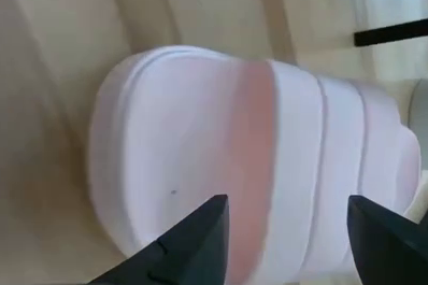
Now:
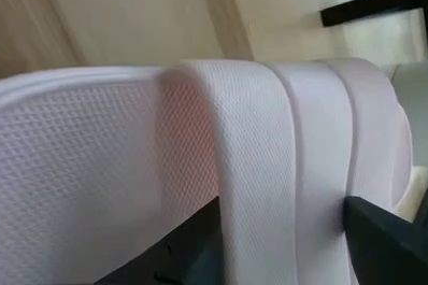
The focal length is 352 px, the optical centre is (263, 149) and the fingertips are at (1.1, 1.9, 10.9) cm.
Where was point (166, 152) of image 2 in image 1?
[240, 127]
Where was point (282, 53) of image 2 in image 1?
[319, 64]
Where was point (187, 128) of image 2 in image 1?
[255, 111]
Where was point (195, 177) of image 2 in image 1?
[253, 152]
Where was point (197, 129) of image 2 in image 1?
[261, 113]
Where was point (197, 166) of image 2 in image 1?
[256, 143]
